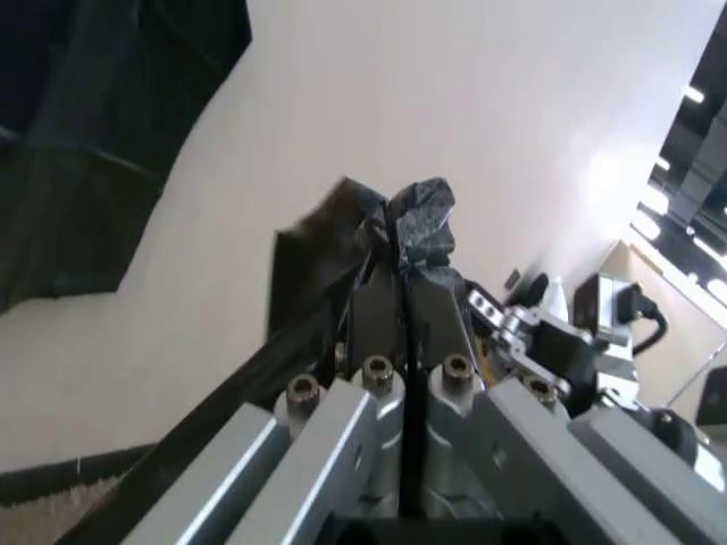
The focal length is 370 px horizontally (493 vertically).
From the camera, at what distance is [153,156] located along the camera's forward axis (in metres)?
0.393

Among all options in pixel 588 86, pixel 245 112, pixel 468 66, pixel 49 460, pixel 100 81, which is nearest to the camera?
pixel 100 81

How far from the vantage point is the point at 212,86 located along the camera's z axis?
1.310 feet

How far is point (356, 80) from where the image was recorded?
1.823 feet

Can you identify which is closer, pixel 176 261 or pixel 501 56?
pixel 176 261

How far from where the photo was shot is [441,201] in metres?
0.143

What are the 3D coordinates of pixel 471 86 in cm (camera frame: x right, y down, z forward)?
(23.0, -28.9, 75.4)

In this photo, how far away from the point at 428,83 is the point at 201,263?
1.491ft

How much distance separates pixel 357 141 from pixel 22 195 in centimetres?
44.3

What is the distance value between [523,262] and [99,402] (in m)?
1.672

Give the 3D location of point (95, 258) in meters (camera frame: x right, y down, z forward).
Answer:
(-0.292, -0.012, 0.401)

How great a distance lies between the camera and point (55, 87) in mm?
287

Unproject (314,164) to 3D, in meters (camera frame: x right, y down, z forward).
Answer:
(-0.075, -0.132, 0.591)

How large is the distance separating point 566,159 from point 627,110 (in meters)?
0.388

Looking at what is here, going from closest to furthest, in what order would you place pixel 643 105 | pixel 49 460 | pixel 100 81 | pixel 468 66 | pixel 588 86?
pixel 100 81 → pixel 49 460 → pixel 468 66 → pixel 588 86 → pixel 643 105

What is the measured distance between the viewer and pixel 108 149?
0.347 m

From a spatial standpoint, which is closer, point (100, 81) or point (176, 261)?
point (100, 81)

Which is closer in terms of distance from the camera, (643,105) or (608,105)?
(608,105)

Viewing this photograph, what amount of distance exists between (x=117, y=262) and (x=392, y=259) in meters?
0.419

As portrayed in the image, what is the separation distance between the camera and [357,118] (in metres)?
0.599

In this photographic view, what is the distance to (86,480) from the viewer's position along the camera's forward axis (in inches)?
24.94

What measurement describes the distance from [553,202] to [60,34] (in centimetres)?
168.7

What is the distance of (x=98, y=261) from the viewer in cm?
40.6
